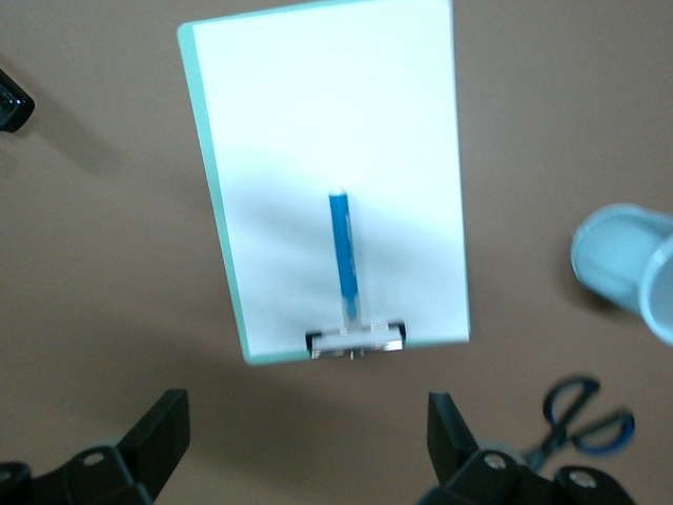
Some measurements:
Q1. For alignment with the blue marker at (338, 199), how much vertical motion in the tool frame does the gripper need?
a: up: 0.085 meters b: down: 0.085 meters
A1. a

Q2. By how much should the gripper move forward to bring its tips level with the blue marker?
a: 0.206 meters b: 0.349 meters
A2. a

Q3. what sideways move puts the gripper in line with the blue marker?
A3. right: 0.012 meters

